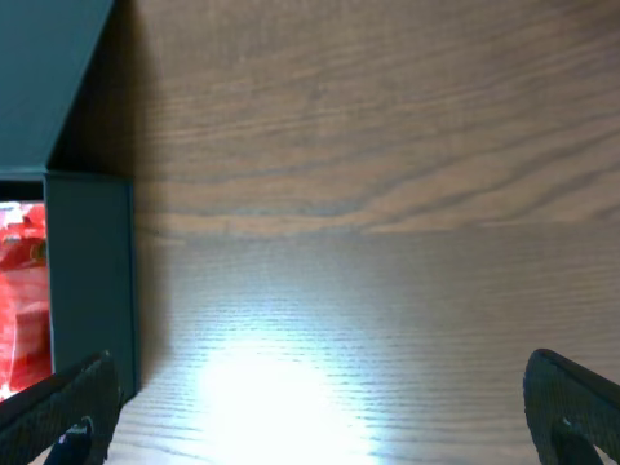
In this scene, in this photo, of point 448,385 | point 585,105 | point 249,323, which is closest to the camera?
point 585,105

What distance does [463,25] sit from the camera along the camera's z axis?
0.267 meters

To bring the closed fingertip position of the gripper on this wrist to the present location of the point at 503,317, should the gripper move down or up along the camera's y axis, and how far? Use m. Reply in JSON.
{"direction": "down", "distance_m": 0.021}

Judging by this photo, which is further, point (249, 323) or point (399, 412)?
point (249, 323)

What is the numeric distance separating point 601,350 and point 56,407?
0.297 metres

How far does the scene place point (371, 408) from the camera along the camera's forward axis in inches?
11.80

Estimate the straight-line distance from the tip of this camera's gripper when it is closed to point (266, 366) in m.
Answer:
0.235

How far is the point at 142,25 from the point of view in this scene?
12.78 inches

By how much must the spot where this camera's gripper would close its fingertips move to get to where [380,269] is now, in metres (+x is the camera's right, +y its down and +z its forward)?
(0.048, -0.009, 0.196)

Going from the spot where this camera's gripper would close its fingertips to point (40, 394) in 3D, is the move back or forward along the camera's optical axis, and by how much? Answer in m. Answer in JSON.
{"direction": "back", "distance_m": 0.023}

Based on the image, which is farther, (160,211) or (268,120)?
(160,211)

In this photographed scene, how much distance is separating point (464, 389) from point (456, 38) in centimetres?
23.3

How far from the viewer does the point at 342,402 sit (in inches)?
12.00

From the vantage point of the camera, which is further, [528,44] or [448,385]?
[448,385]

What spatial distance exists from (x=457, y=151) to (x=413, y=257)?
7.6cm

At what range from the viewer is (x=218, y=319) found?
325mm

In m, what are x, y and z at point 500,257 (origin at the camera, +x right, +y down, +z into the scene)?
(0.124, 0.016, 0.271)

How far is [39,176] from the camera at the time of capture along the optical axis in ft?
0.868

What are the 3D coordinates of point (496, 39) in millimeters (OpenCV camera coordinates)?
(119, -123, 262)

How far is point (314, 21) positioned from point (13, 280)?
273 millimetres

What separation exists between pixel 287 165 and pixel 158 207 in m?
0.111

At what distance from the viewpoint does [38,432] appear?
70mm

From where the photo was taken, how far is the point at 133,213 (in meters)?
0.337

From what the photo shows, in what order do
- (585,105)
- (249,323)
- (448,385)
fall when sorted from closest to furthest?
(585,105)
(448,385)
(249,323)

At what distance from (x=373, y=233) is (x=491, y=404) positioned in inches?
5.49

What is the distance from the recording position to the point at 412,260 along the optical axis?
285 mm

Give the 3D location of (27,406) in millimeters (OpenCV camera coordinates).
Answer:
(-46, 28, 68)
